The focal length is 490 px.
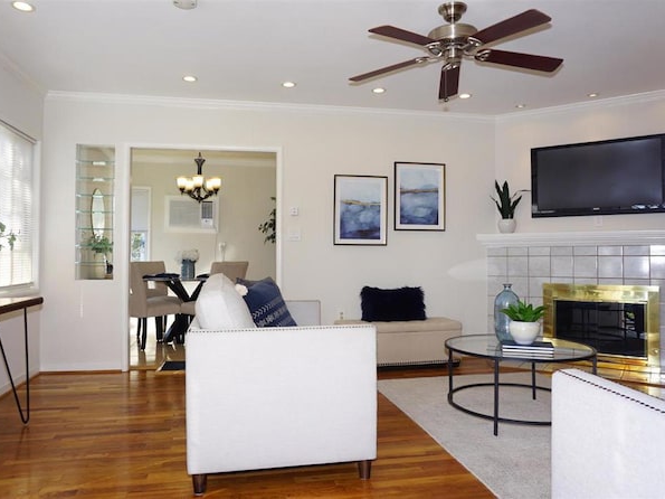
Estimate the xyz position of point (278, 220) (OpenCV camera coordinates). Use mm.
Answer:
(-517, -275, 4727)

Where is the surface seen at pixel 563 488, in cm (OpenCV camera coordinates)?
(64, 66, 138)

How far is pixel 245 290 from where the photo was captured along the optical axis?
2716mm

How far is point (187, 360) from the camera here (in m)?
2.10

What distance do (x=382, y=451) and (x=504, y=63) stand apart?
7.25 feet

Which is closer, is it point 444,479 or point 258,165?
point 444,479

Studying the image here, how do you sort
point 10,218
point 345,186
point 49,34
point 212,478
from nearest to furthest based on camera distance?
point 212,478 < point 49,34 < point 10,218 < point 345,186

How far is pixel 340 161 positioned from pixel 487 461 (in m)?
3.11

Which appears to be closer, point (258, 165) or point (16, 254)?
point (16, 254)

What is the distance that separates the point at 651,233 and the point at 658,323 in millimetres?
792

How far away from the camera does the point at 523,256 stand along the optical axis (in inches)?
192

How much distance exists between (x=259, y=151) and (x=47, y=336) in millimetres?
2522

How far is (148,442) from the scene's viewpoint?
274cm

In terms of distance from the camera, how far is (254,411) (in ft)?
6.98

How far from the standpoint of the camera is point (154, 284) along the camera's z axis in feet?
22.5

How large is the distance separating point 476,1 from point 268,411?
247 cm

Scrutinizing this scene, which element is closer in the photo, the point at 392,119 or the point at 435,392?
the point at 435,392

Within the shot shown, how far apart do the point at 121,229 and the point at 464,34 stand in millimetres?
3367

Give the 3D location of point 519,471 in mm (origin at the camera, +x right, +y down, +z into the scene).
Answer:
(899, 1069, 2385)

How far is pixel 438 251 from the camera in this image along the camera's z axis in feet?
16.5

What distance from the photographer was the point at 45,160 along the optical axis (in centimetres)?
431

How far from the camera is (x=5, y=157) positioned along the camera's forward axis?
3.75 m

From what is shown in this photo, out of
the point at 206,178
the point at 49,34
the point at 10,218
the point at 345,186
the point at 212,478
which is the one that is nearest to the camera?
the point at 212,478
